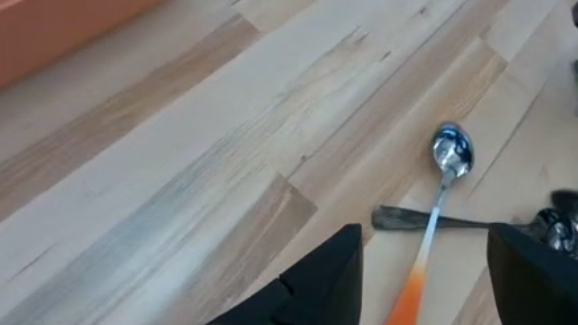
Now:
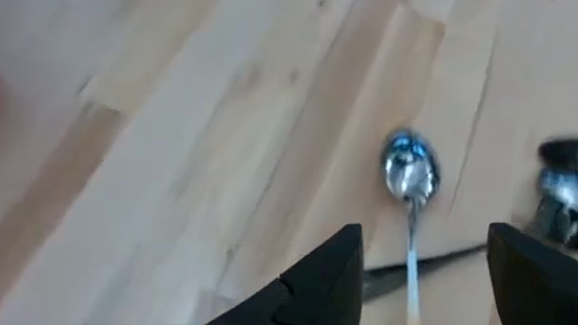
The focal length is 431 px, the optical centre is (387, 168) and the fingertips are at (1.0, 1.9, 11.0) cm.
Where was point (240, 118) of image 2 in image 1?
[339, 69]
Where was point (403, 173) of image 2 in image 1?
[445, 153]
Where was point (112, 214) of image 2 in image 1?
[228, 98]
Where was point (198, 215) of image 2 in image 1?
[289, 123]
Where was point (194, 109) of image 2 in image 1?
[309, 48]
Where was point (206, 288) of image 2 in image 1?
[281, 174]
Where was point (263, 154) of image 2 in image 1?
[348, 100]
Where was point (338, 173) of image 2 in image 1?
[399, 134]
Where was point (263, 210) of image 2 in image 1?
[337, 138]
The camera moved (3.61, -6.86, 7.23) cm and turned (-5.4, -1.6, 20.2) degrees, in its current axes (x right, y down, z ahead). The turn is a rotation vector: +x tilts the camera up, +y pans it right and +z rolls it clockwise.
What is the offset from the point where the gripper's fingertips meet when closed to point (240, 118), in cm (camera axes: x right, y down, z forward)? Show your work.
Same point in image 1: (339, 69)
Lens distortion: small
Without the rotation = (339, 69) rotated by (5.4, 1.6, -20.2) degrees = (311, 48)
Shift in x = 311 − 240 = 71 px
Pixels from centre = 311 − 387 = -76 px
Depth = (focal length × move right − pixels from centre × move ahead) / shift = (431 × 3.61 − (-76) × 7.23) / 71 = (1555.91 − (-549.48)) / 71 = 2105.39 / 71 = 29.7 cm
Right of the camera = (x − centre x) × depth / focal length = (240 − 387) × 29.7 / 431 = -10.1 cm
Down from the camera = (y − centre y) × depth / focal length = (118 − 168) × 29.7 / 431 = -3.4 cm
Offset = (right, down, depth) − fingertips = (-10.1, -3.4, 29.7) − (1.0, 1.9, 11.0) = (-11.1, -5.3, 18.7) cm
If I closed now, would that point be between the fingertips? no
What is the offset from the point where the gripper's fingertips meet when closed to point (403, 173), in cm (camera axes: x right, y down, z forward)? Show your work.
Same point in image 1: (445, 153)
Lens distortion: small
Without the rotation = (445, 153) rotated by (5.4, 1.6, -20.2) degrees = (442, 91)
Shift in y = 91 − 173 = -82 px
Pixels from centre = 91 − 168 = -77 px
Depth = (focal length × move down − pixels from centre × move ahead) / shift = (431 × (-6.86) − (-77) × 7.23) / (-82) = (-2956.66 − (-556.71)) / (-82) = -2399.95 / (-82) = 29.3 cm
Right of the camera = (x − centre x) × depth / focal length = (403 − 387) × 29.3 / 431 = 1.1 cm
Down from the camera = (y − centre y) × depth / focal length = (173 − 168) × 29.3 / 431 = 0.3 cm
Offset = (right, down, depth) − fingertips = (1.1, 0.3, 29.3) − (1.0, 1.9, 11.0) = (0.1, -1.6, 18.3) cm
If I closed now, would that point be between the fingertips? no
